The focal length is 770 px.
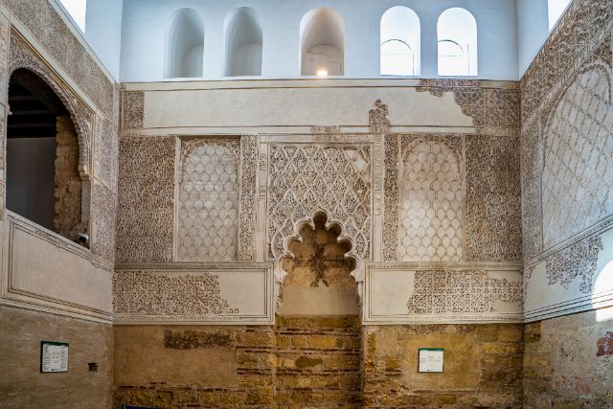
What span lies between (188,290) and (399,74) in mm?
3068

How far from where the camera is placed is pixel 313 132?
7520 millimetres

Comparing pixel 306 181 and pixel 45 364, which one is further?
pixel 306 181

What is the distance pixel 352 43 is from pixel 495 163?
1.84 meters

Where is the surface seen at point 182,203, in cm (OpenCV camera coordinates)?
(-121, -1, 748)

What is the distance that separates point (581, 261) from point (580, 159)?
0.76 metres

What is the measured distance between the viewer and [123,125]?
7.60m

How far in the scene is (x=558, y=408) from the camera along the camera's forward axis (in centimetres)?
606

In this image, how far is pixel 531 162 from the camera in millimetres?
7008

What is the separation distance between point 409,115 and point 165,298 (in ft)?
9.68

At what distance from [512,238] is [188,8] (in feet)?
13.0

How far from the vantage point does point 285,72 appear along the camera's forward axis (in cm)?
762

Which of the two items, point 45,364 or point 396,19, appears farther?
point 396,19

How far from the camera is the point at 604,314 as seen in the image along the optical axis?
5207 mm

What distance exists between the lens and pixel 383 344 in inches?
282

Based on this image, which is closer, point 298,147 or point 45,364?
point 45,364

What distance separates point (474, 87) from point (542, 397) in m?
2.99

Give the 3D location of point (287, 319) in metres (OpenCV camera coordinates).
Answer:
(-0.19, 1.16, 7.73)

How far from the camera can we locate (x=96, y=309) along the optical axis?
267 inches

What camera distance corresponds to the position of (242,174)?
7473 millimetres

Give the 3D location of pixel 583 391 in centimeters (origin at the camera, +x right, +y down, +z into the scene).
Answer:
(201, 135, 555)
